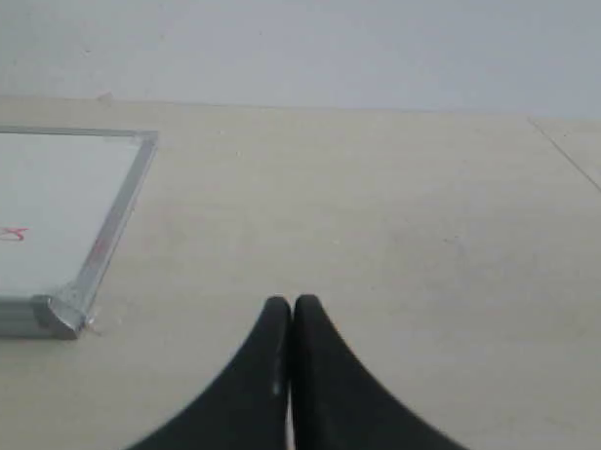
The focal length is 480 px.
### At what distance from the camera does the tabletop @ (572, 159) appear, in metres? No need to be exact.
It's 0.58 m away.

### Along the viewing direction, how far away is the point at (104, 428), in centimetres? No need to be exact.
28 cm or so.

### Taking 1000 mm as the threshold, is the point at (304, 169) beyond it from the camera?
no

